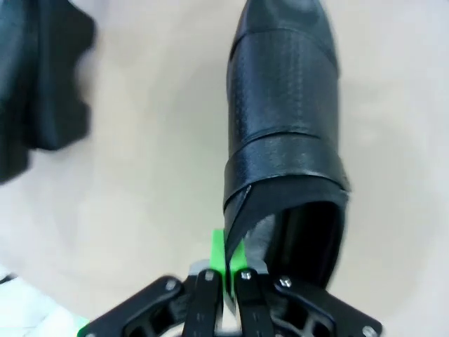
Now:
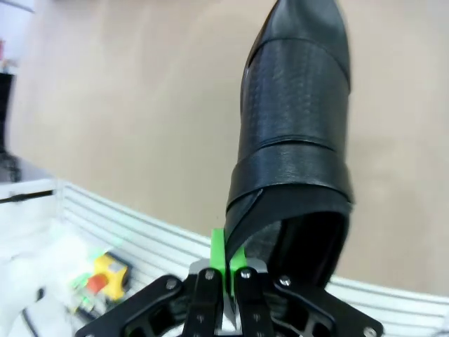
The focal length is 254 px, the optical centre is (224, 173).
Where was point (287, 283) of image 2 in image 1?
on the gripper
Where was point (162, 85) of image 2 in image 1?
[78, 254]
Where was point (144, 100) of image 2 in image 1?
[71, 261]
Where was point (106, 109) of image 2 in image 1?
[50, 259]
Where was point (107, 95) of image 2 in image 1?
[46, 249]
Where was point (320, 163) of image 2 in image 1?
on the gripper
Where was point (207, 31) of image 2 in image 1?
[92, 218]
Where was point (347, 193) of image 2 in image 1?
on the gripper
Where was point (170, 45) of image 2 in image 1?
[73, 224]
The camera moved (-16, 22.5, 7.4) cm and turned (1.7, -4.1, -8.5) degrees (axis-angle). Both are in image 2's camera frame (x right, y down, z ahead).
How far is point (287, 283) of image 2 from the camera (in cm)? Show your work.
Match in image 1: it moves with the camera, so can't triangulate
Estimated depth: about 9.6 cm
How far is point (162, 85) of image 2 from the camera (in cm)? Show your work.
Match in image 1: (78, 254)
Lens distortion: too large to triangulate
Estimated depth: about 30.7 cm
